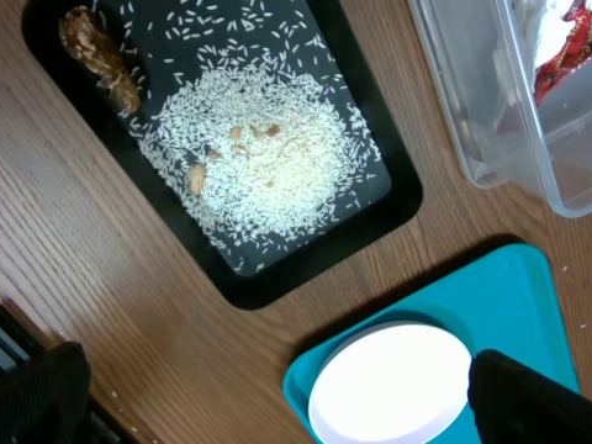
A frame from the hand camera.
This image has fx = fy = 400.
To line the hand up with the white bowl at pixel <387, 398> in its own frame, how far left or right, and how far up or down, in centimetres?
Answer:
right by 12.1 cm; down by 30.9 cm
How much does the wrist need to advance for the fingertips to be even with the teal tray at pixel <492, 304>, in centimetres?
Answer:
28.1 cm
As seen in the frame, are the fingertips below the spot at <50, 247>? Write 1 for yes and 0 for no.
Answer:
1
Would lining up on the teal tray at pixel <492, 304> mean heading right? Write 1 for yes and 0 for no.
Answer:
1
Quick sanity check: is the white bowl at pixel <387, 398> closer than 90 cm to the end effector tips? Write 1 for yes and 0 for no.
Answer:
1
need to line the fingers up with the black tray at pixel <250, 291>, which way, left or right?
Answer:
left
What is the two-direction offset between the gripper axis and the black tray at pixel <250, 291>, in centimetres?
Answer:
left by 2.8 cm; down by 14.4 cm
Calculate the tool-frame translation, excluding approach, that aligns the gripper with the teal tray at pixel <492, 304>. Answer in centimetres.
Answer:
right by 22.9 cm; down by 19.8 cm
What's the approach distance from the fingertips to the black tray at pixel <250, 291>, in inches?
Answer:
9.0 in
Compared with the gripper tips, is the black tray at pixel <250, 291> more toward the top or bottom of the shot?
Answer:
top
